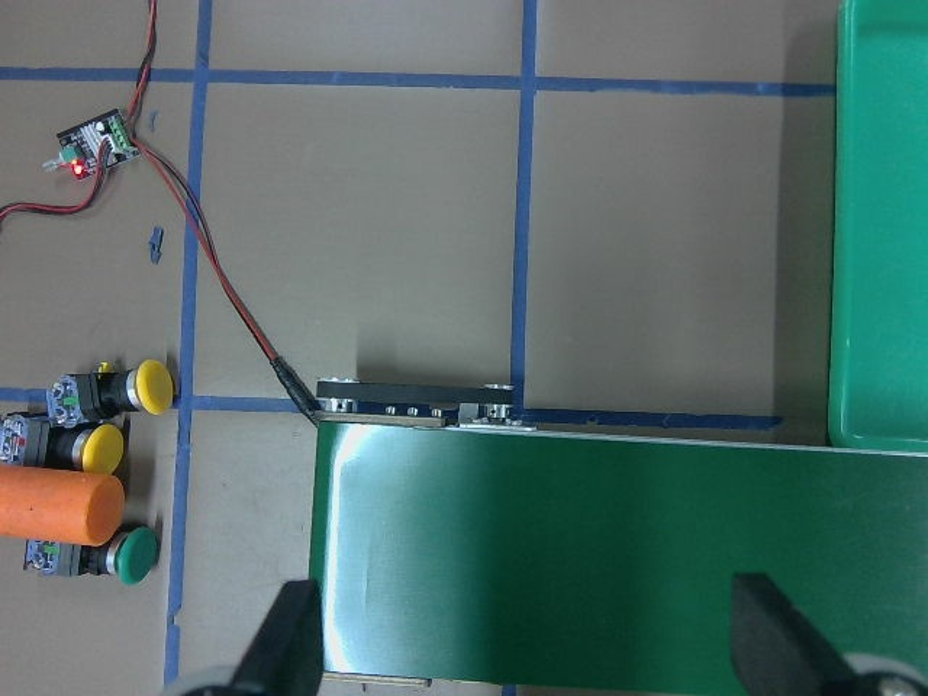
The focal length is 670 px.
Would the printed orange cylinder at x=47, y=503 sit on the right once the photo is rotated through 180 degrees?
yes
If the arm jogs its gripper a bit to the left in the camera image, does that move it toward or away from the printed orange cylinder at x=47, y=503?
toward
